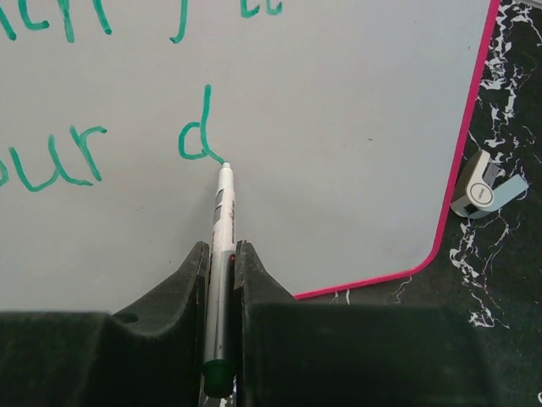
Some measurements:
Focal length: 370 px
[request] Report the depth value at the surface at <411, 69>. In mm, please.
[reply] Around 215 millimeters.
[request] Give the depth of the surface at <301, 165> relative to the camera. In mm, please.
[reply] Around 227 millimeters.
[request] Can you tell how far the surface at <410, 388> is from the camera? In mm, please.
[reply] Around 31 millimeters.
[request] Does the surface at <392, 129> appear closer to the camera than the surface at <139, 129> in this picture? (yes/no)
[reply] No.
